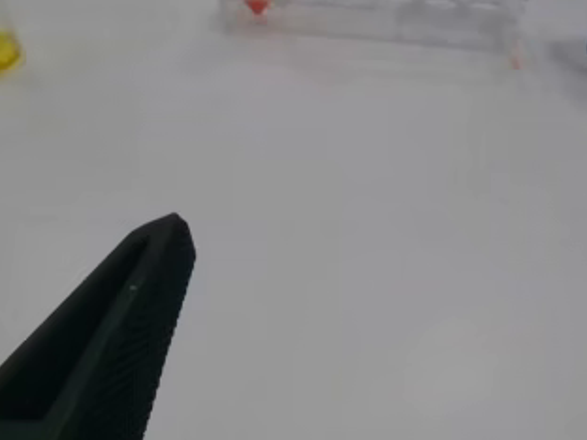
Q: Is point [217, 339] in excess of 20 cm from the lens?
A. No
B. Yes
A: B
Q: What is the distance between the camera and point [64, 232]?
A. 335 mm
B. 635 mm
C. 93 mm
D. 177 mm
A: A
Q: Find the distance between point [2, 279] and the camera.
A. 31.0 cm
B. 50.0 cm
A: A
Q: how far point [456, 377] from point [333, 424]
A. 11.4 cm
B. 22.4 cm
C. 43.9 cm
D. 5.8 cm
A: D
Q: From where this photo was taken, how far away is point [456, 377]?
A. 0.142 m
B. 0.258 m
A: B
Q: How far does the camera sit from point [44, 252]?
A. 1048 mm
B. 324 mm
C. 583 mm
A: B
